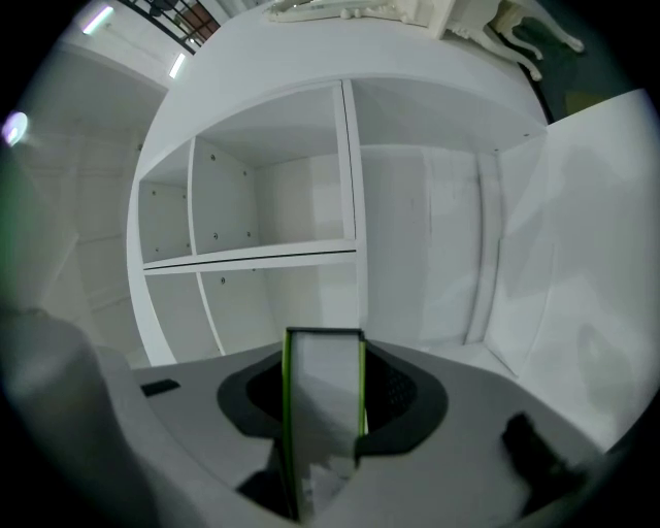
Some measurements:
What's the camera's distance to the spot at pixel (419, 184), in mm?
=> 406 mm.
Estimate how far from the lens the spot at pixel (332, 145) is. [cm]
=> 36.4 cm.
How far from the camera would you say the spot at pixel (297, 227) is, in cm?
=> 46.4 cm.
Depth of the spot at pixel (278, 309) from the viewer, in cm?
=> 52.1 cm.
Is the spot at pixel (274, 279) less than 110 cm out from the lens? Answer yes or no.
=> Yes.
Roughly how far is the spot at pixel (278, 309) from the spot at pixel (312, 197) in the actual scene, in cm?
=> 39.2 cm.
